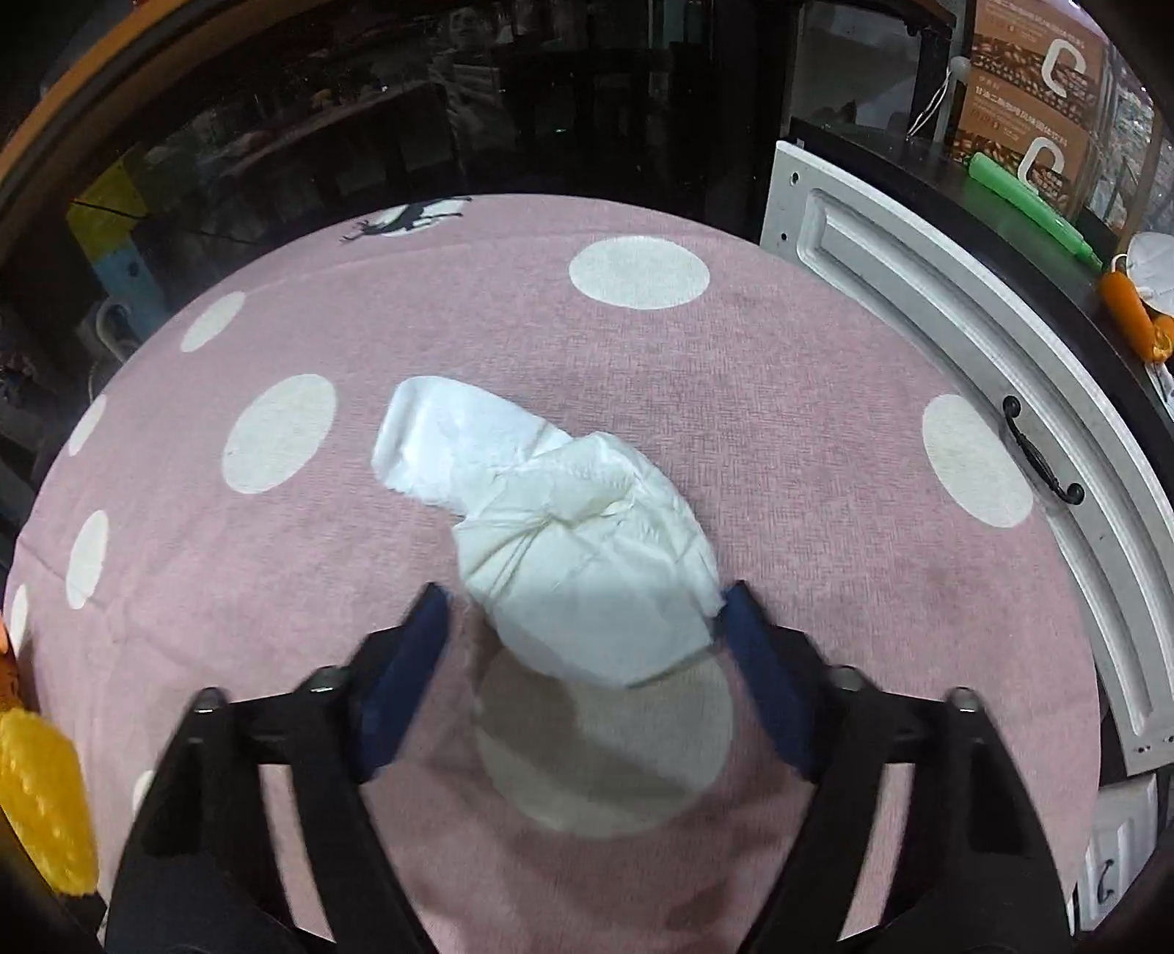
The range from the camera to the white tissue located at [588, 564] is 11.6 centimeters.
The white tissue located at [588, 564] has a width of 6.3 centimeters.
